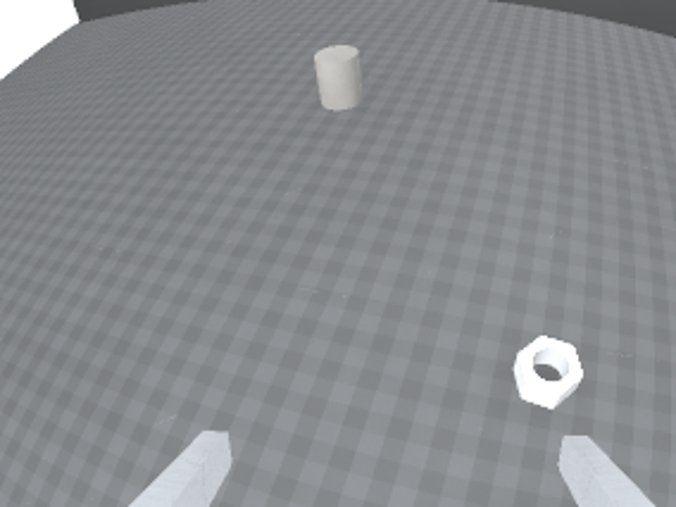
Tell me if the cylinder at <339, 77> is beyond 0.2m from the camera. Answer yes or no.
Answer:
yes
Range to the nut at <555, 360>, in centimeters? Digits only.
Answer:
19.4
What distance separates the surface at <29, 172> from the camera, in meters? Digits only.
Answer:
0.394
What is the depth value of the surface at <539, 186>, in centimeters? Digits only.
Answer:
27.9
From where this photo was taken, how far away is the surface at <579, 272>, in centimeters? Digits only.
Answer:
23.1
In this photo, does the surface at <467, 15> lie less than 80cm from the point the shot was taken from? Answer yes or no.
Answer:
yes
